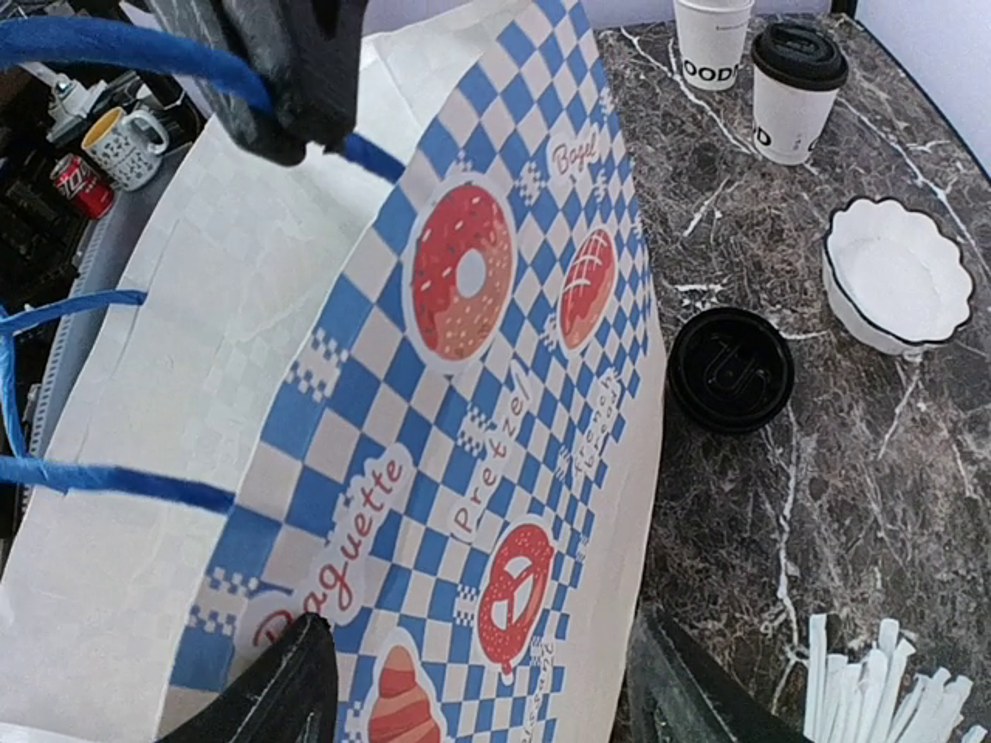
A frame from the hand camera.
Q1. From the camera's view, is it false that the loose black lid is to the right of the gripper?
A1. no

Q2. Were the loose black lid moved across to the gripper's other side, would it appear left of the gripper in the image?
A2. yes

